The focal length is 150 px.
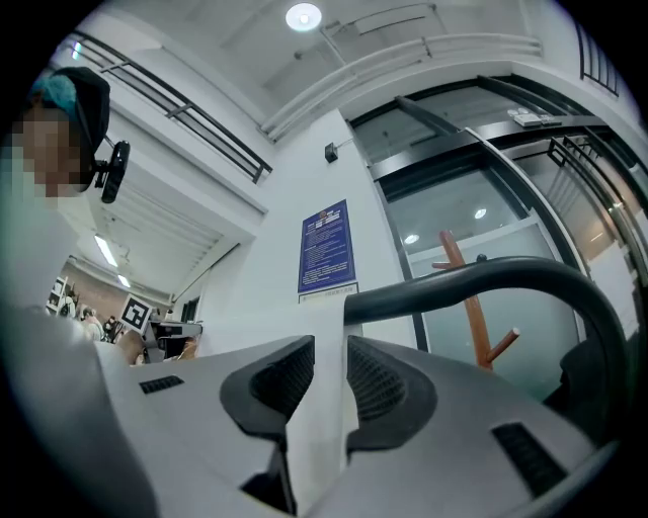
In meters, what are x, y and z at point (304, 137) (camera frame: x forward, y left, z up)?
(1.903, 0.370, 1.863)

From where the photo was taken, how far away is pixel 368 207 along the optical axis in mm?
673

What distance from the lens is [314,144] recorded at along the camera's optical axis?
148.6 cm

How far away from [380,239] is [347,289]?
23.3 cm

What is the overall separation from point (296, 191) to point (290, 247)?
1.843 feet

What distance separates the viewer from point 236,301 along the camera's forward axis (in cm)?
108.1

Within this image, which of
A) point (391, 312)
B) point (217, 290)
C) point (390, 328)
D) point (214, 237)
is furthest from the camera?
point (214, 237)

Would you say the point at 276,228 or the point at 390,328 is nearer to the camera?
the point at 390,328

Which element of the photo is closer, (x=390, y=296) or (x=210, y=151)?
(x=390, y=296)

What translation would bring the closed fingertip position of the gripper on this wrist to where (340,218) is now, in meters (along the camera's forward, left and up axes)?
(0.635, -0.065, 0.269)

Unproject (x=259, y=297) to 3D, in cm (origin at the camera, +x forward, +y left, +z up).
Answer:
(89.2, 43.2, -22.9)

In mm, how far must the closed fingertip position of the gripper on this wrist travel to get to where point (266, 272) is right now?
930

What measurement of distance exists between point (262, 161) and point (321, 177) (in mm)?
1486

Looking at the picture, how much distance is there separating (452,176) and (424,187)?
0.25 metres

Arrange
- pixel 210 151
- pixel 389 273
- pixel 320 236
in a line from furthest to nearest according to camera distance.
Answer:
pixel 210 151 → pixel 320 236 → pixel 389 273

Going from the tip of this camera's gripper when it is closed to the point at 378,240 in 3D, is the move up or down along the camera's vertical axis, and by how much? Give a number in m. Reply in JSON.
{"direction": "up", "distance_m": 0.136}

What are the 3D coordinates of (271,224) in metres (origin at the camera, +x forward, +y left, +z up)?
(1.197, 0.471, 0.308)

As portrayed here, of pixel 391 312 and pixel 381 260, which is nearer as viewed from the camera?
pixel 391 312

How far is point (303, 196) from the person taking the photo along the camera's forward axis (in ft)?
3.48

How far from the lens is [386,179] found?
3.489 feet

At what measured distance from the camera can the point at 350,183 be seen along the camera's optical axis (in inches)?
31.96

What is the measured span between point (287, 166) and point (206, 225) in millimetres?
1148

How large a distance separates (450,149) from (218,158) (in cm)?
185.3

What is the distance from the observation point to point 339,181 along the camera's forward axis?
0.88 metres

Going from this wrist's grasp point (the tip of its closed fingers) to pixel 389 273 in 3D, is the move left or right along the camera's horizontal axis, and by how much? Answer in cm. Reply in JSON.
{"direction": "right", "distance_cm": 21.5}

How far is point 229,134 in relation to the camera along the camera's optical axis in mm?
1439

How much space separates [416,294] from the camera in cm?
9.0
